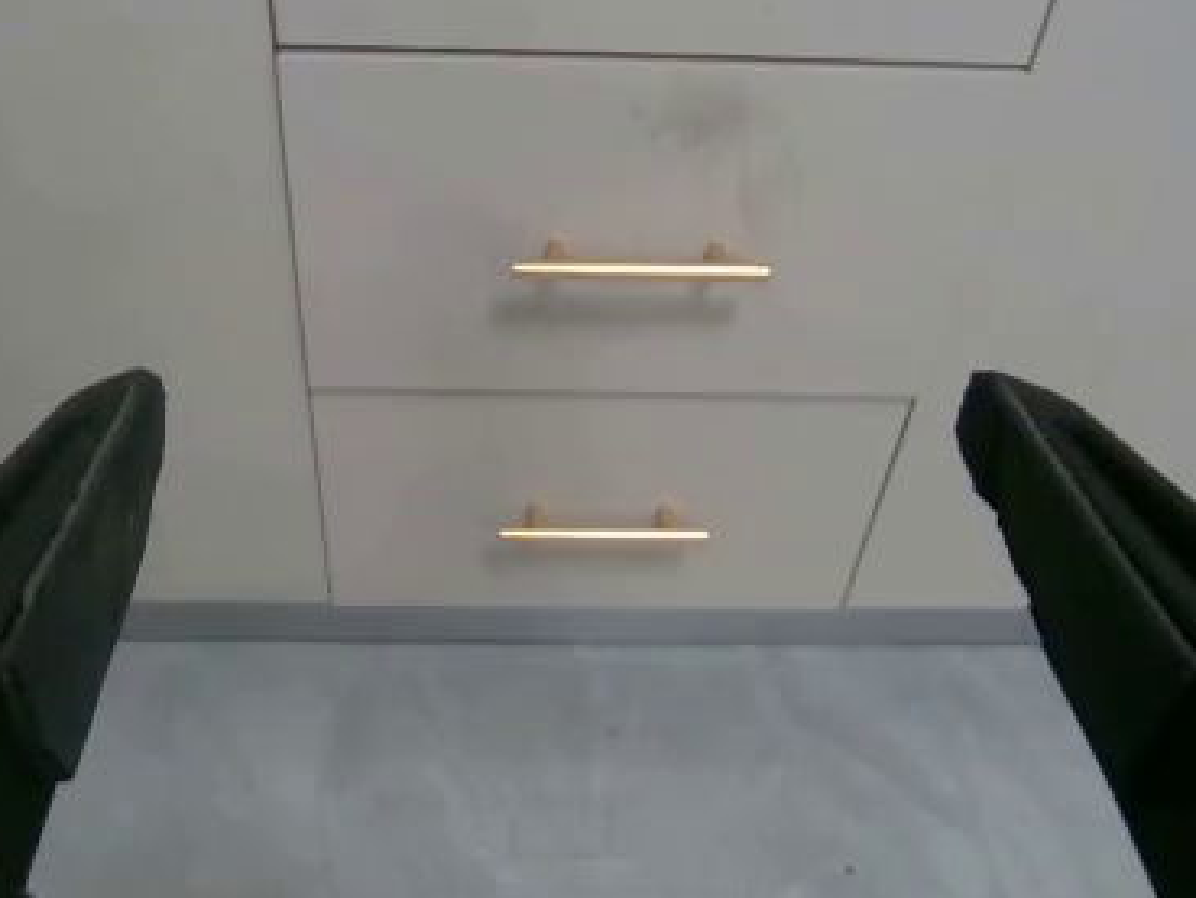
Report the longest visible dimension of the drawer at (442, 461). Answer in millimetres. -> 427 mm
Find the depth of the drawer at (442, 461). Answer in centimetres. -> 78 cm
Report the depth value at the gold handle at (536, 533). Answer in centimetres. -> 81 cm
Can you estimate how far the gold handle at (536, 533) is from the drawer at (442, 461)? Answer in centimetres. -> 9 cm
